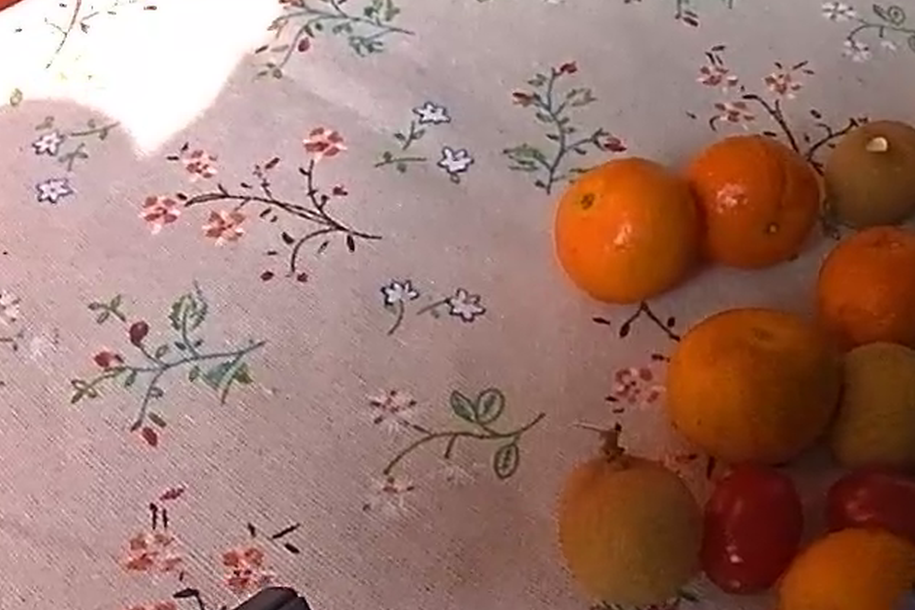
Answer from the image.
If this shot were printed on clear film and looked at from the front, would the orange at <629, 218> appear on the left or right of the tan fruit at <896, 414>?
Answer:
left
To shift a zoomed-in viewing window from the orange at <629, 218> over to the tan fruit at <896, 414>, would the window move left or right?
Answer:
right
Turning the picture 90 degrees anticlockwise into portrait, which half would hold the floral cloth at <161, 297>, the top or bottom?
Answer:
bottom
